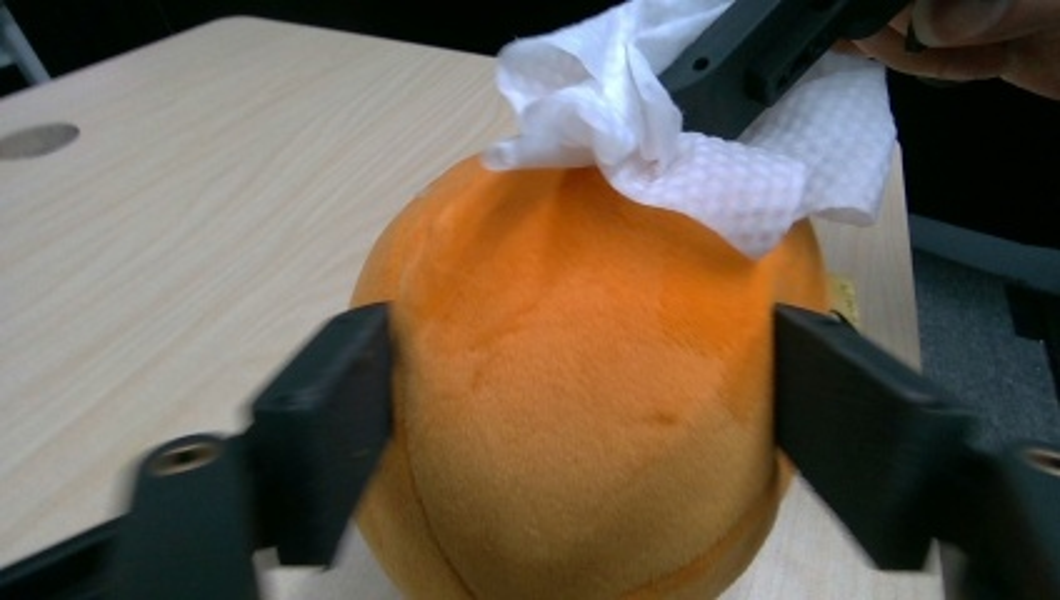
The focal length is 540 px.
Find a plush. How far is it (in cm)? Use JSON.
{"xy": [583, 476], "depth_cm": 7.9}
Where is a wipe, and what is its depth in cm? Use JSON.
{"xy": [836, 161], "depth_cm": 10.7}
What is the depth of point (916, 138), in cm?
109.2
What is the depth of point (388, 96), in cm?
39.6
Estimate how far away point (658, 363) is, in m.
0.083
